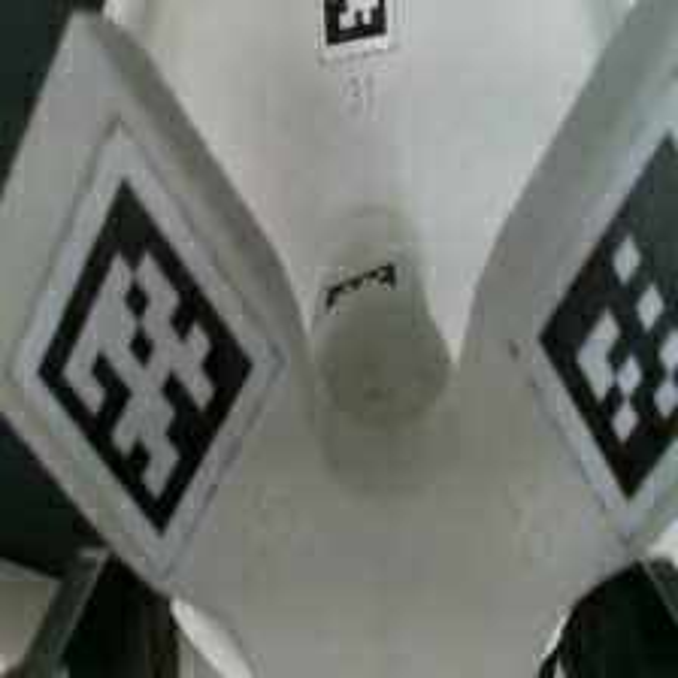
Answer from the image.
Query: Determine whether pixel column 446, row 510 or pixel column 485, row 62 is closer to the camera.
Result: pixel column 446, row 510
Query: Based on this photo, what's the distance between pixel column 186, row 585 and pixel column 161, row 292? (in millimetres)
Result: 21
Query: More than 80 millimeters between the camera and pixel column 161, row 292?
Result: No.
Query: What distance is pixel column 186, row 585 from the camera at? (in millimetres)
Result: 60
